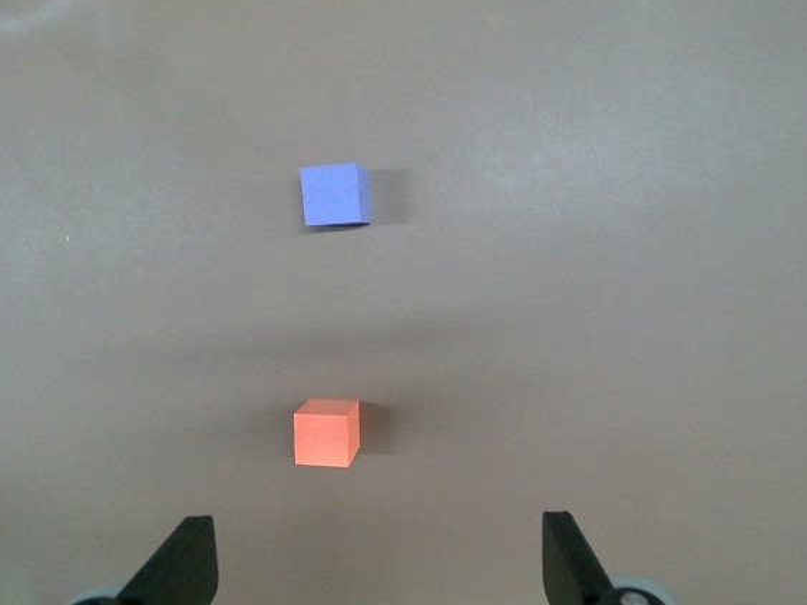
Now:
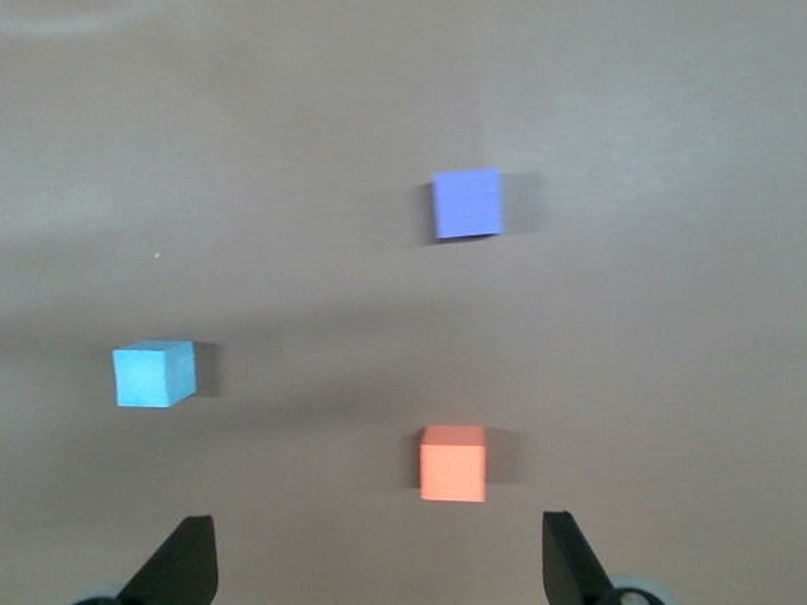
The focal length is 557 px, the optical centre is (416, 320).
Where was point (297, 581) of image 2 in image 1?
hidden
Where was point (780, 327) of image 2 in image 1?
[625, 314]
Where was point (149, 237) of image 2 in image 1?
[61, 221]
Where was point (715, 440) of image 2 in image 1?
[569, 419]
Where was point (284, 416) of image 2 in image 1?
[182, 389]
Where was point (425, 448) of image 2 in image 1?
[298, 417]
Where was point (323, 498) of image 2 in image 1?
[217, 466]
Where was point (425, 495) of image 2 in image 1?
[297, 460]
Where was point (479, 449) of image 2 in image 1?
[345, 419]
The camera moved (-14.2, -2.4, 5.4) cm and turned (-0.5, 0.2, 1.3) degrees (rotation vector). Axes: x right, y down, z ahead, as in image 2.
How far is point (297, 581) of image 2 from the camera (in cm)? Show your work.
Match in image 1: hidden, so can't triangulate
Depth ≈ 67.2 cm
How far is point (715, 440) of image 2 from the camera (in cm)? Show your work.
Match in image 1: (569, 419)
Lens distortion: small
Without the rotation = (569, 419) rotated by (0.5, -0.2, -1.3) degrees = (569, 410)
Shift in x = 569 − 715 = -146 px
Pixels from centre = 569 − 416 = 153 px
Depth = (focal length × move right − pixels from centre × move ahead) ÷ shift = (557 × (-14.2) − 153 × 5.4) ÷ (-146) = (-7909.4 − 826.2) ÷ (-146) = -8735.6 ÷ (-146) = 59.8 cm
